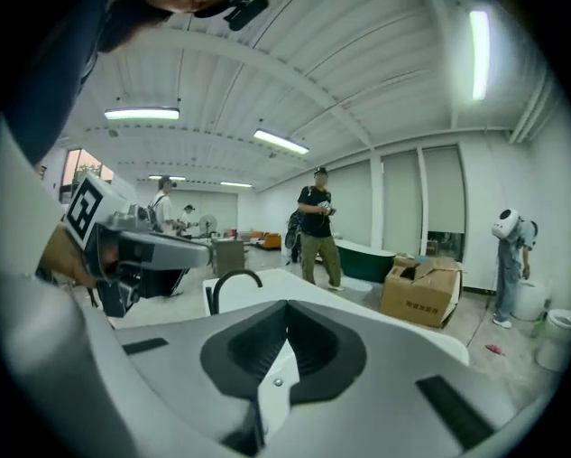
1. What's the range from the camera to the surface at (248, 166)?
4288 millimetres
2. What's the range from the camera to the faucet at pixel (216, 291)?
436 millimetres
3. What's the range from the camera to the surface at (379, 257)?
2053 millimetres
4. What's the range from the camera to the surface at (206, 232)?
5292 millimetres
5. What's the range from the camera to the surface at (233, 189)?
5572 millimetres
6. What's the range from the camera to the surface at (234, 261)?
2305 millimetres
